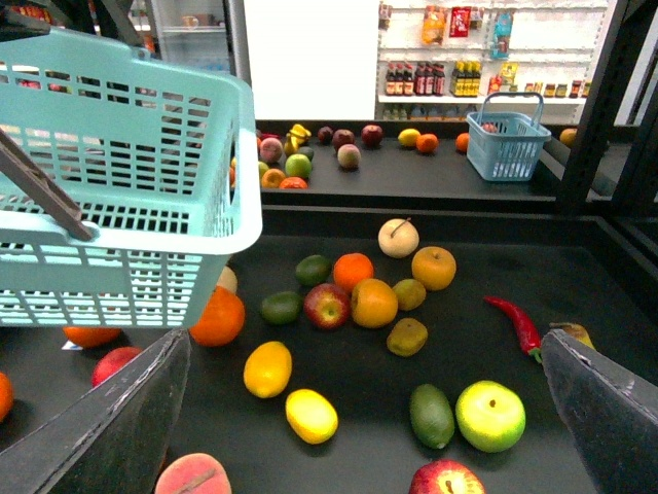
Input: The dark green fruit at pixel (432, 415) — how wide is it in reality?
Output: 5.7 cm wide.
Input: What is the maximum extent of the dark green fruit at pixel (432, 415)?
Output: 8.0 cm end to end.
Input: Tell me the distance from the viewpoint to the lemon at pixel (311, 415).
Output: 53.0 cm.
